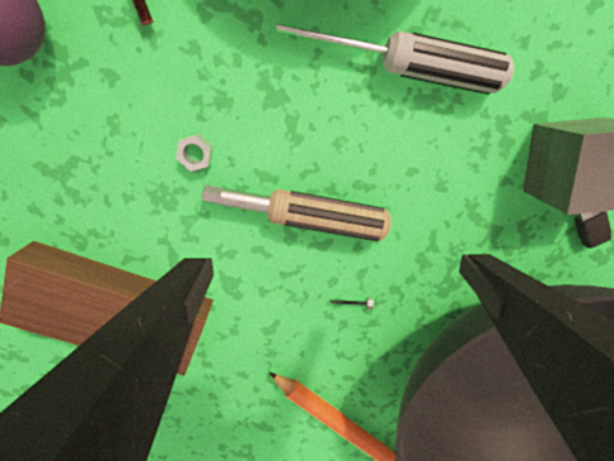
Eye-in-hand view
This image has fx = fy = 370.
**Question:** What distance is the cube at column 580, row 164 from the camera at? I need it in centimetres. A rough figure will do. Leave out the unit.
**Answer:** 17

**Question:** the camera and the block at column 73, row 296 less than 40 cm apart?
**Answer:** yes

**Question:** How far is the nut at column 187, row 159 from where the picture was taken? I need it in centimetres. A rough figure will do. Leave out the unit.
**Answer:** 19

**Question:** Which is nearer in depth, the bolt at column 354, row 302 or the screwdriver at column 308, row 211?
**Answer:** screwdriver

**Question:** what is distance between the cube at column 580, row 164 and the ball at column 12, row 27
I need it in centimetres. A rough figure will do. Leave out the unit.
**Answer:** 25

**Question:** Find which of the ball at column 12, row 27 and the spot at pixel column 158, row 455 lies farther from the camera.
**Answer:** spot at pixel column 158, row 455

